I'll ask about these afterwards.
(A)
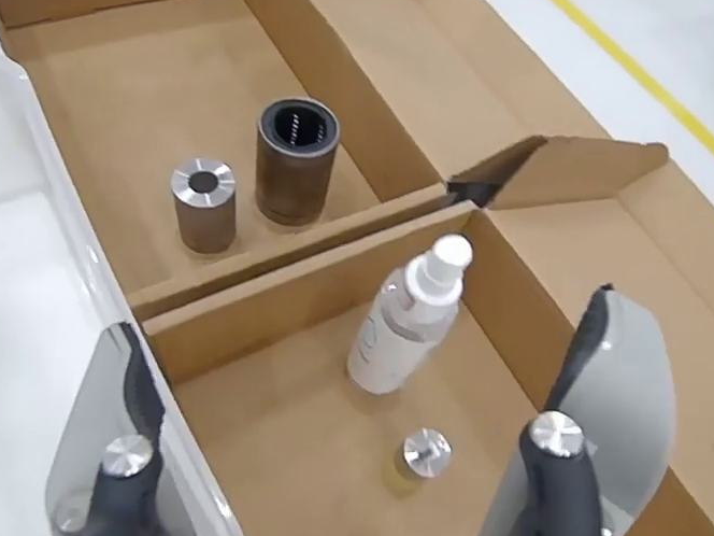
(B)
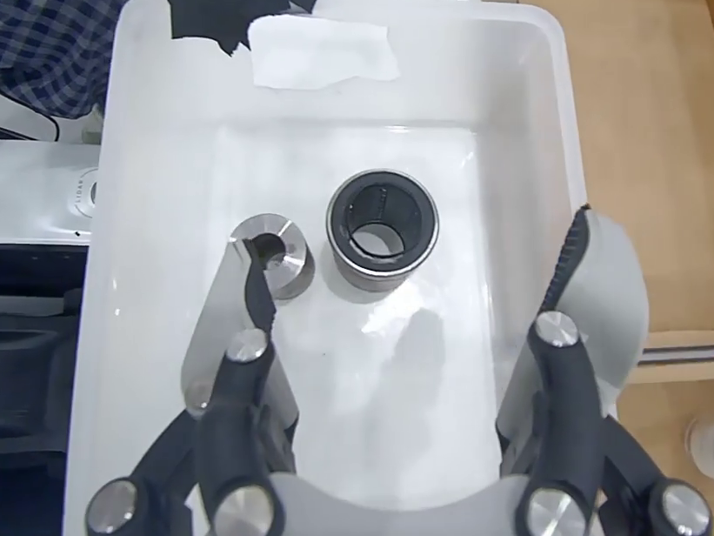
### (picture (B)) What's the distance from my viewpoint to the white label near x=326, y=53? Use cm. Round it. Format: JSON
{"value_cm": 21}

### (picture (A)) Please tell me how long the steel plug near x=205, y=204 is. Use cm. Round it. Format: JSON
{"value_cm": 6}

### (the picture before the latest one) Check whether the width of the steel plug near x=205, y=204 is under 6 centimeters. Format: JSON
{"value": true}

